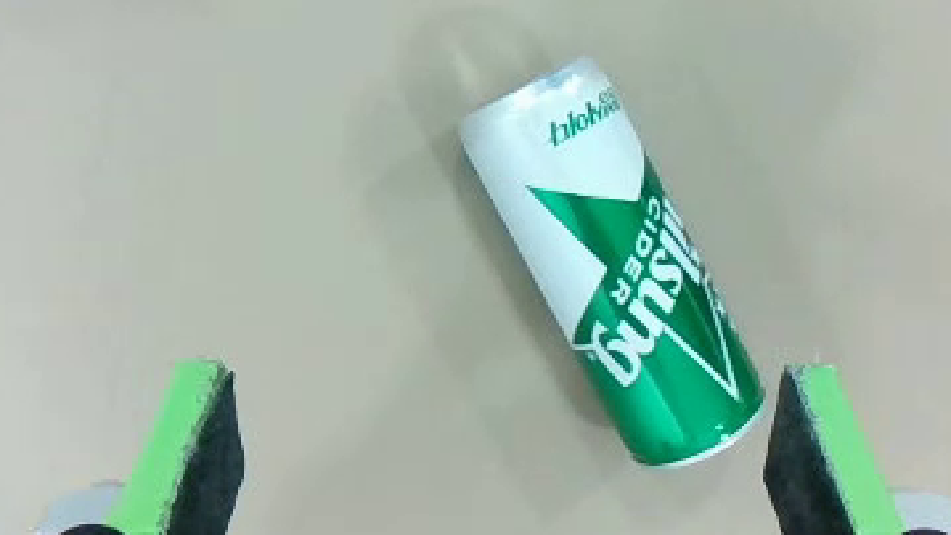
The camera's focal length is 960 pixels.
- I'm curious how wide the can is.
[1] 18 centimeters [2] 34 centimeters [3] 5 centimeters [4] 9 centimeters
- 3
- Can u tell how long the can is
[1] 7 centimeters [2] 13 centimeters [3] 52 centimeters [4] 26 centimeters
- 2
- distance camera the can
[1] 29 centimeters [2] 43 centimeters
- 1
